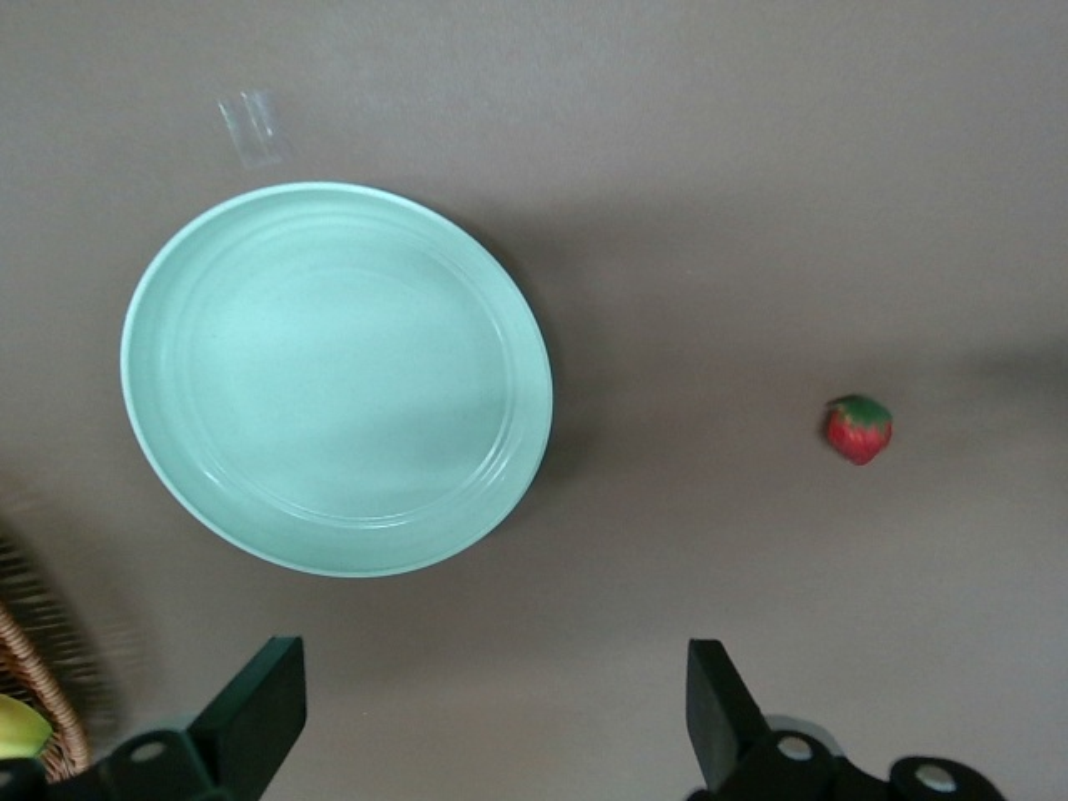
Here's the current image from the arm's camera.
Could you tell me the width of the plate? Maybe 19.5cm.
Judging by the image, how wide do you think the red strawberry is? I'd say 3.5cm.
Report the depth value at the plate. 31.7cm or so.
Find the real distance, not the image one, between the plate @ (x=336, y=366) and the red strawberry @ (x=858, y=421). I get 26.8cm.
